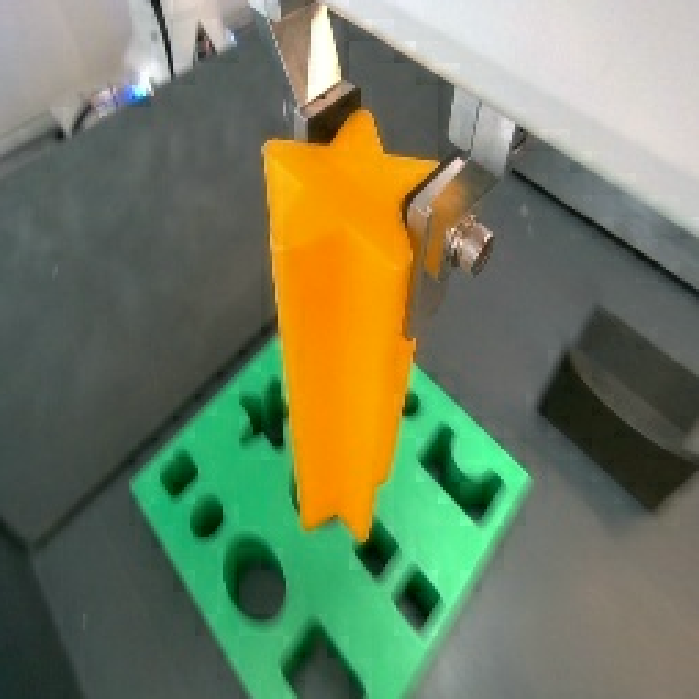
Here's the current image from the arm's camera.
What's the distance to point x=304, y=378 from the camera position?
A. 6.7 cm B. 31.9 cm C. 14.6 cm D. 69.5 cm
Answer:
C. 14.6 cm
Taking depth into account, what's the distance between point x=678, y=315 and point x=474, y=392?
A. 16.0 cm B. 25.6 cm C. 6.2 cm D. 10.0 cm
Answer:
B. 25.6 cm
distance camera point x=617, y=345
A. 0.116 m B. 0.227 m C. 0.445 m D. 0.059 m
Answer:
C. 0.445 m
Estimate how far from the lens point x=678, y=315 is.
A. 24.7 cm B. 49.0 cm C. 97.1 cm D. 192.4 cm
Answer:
B. 49.0 cm
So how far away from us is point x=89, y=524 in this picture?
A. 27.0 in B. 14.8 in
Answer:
B. 14.8 in
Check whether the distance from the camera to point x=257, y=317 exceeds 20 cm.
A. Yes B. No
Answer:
A. Yes
